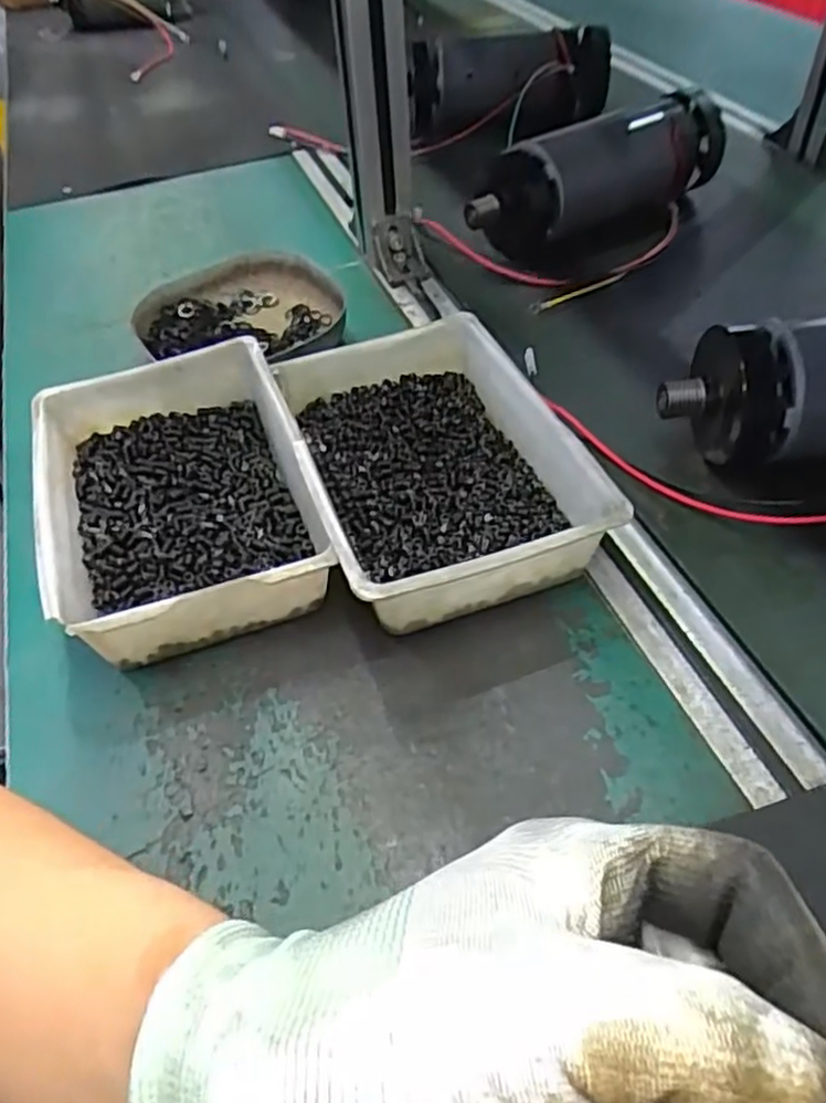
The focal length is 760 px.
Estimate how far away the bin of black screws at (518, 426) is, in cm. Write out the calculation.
Edge pixels: (339, 563), (606, 473)
Actual span ≈ 16.1 cm
Span in pixels = √((606 - 339)² + (563 - 473)²) = 282 px
Distance = focal length × actual span / span in pixels = 760 × 16.1 / 282 = 43.4 cm
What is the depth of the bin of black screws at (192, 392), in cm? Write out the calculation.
Edge pixels: (37, 588), (316, 502)
Actual span ≈ 16.5 cm
Span in pixels = √((316 - 37)² + (588 - 502)²) = 292 px
Distance = focal length × actual span / span in pixels = 760 × 16.5 / 292 = 42.9 cm
